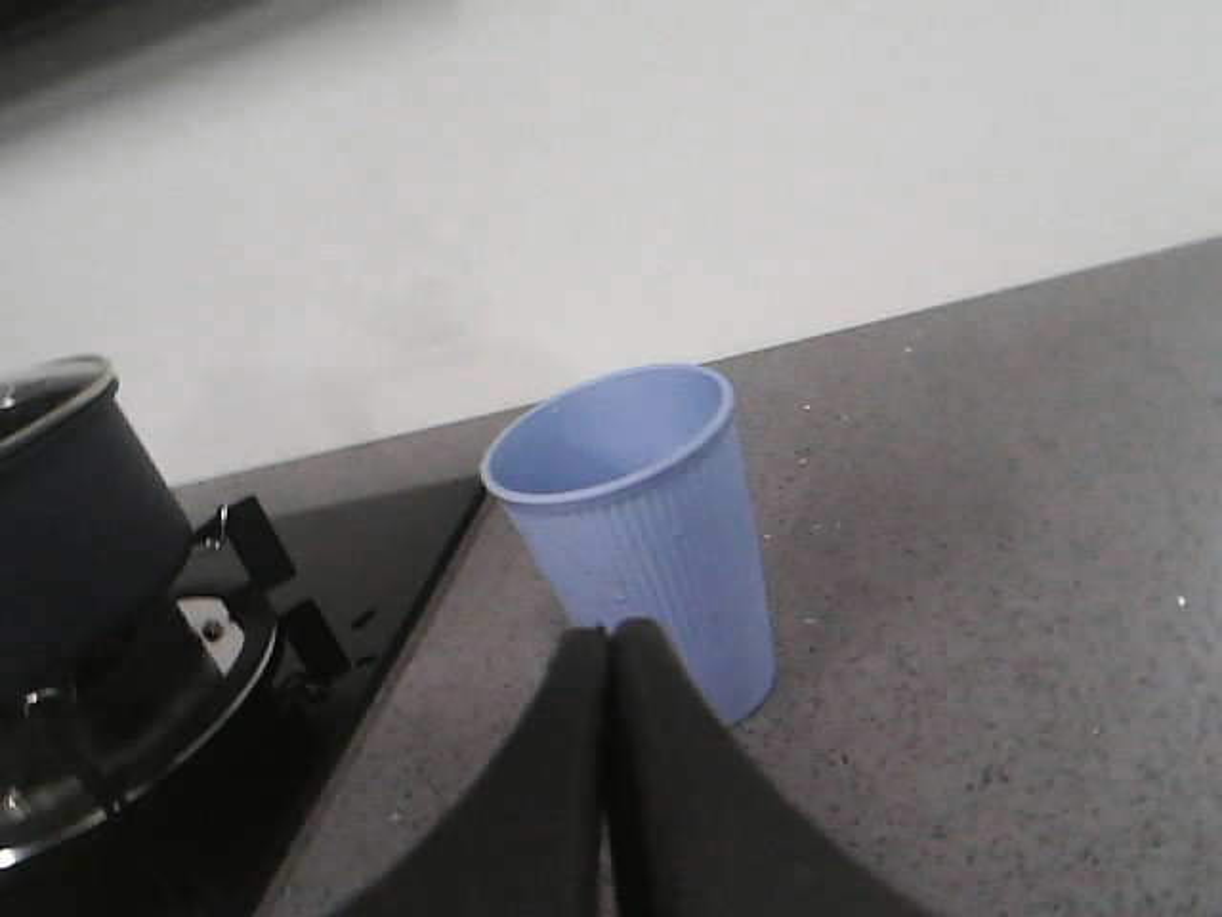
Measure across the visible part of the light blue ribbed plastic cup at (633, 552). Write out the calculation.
Physical size ≈ 6.7 cm
Edges: (542, 568), (755, 533)
Size in the image = sqrt((755 - 542)^2 + (568 - 533)^2) = 216 px
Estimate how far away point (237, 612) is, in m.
0.458
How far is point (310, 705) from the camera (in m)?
0.388
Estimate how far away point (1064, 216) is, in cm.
52.2
